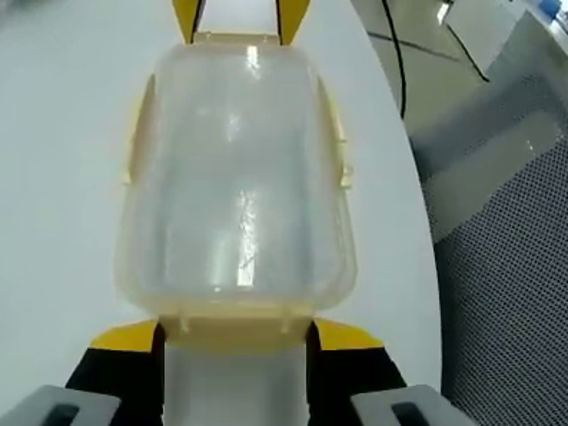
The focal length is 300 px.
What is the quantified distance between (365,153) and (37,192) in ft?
0.980

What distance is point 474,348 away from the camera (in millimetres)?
215

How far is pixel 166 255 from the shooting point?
0.169 m

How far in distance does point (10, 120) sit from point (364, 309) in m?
0.387

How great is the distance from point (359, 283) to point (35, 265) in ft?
0.824

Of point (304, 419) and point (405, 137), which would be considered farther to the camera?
point (405, 137)

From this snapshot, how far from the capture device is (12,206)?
0.184 m

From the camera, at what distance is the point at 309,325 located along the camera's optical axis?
0.377 ft

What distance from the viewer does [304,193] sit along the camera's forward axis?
195 millimetres

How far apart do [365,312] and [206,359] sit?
0.117m

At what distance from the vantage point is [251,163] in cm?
19.3

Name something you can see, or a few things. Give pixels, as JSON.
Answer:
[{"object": "black cable", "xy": [389, 17]}, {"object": "clear plastic container", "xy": [233, 179]}, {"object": "grey mesh chair", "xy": [528, 206]}]

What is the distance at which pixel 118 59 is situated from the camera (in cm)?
27.0

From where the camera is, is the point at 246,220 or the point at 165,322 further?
the point at 246,220

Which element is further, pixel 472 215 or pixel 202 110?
pixel 472 215

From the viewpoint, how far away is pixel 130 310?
181 mm

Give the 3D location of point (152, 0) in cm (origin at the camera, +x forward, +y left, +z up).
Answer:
(33.0, 18.5, 30.7)

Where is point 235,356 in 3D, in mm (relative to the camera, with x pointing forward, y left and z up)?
(183, 30, -96)
